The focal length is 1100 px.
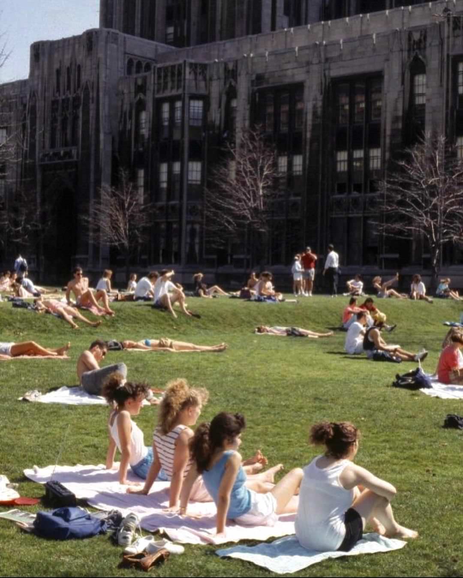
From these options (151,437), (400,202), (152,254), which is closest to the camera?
(151,437)

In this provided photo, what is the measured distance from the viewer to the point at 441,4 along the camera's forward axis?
214 ft

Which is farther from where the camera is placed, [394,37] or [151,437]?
[394,37]

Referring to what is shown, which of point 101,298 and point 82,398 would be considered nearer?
point 82,398

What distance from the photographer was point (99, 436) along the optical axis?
48.8 feet

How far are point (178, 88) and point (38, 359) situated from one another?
49198 millimetres

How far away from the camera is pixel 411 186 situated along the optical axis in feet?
189

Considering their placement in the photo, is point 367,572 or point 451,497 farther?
point 451,497

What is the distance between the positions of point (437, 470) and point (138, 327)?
2108cm

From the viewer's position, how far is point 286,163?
6612cm

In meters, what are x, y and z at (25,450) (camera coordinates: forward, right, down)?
(13.69, -2.55, 2.00)

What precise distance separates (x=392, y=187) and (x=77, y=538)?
50.0 metres

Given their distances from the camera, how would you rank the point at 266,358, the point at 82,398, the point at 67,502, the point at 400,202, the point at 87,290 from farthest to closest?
the point at 400,202 → the point at 87,290 → the point at 266,358 → the point at 82,398 → the point at 67,502

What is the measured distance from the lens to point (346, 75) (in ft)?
208

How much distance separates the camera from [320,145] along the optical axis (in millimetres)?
64312

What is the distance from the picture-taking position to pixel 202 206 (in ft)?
228

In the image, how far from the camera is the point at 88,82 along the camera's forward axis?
75438mm

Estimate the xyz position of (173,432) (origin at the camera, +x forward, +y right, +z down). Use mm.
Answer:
(10953, -572, 1429)

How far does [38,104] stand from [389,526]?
239 ft

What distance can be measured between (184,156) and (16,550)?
2446 inches

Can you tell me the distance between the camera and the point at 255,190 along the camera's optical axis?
64.1 metres

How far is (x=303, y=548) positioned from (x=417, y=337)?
1033 inches

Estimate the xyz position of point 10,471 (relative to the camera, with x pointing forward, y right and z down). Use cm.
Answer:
(1244, -250, 206)
